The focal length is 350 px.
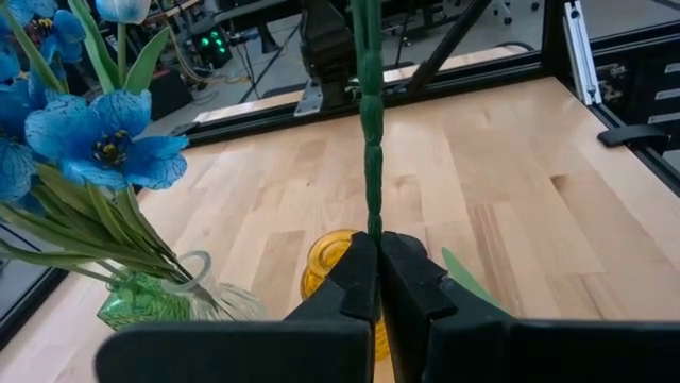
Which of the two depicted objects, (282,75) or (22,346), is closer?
(22,346)

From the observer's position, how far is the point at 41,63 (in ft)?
0.44

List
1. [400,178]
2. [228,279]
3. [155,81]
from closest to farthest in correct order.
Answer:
1. [228,279]
2. [400,178]
3. [155,81]

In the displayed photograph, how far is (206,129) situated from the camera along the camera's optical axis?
72.5 cm

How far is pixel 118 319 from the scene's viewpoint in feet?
0.95

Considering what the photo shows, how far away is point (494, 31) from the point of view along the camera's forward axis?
9.898 feet

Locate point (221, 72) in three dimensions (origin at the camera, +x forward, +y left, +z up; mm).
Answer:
(4325, 1530, 1538)

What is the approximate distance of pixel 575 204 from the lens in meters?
0.34

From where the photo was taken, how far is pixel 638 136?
0.38 m

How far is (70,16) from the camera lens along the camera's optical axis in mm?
151

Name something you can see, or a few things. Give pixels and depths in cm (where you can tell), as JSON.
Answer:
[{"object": "thin green stem", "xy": [371, 127]}, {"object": "yellow vase", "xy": [323, 261], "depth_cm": 24.0}, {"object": "green glass vase", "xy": [159, 303]}]

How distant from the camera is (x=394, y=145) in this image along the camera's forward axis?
510 millimetres

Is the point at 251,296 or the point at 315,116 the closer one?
the point at 251,296

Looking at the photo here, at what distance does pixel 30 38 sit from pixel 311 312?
0.549 feet

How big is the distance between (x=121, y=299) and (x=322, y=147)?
0.35 metres

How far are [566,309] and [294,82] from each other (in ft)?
11.00

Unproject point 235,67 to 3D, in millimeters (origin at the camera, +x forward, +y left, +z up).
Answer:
(4339, 1360, 1610)

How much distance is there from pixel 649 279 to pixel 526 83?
1.240 feet
